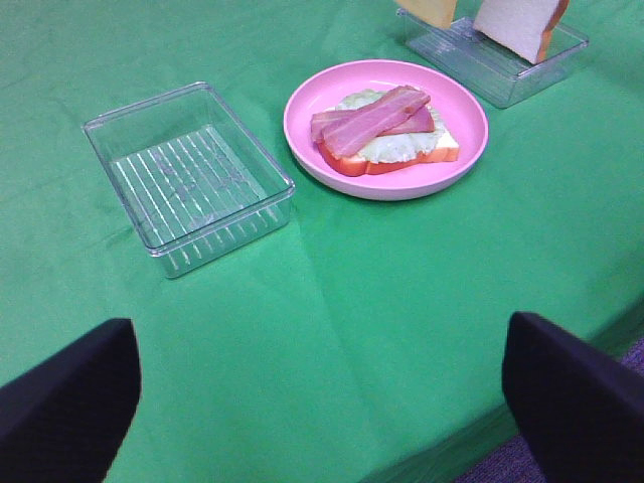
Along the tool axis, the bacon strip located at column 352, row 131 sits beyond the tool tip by 39.4 cm.
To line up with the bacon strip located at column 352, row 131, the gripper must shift right.
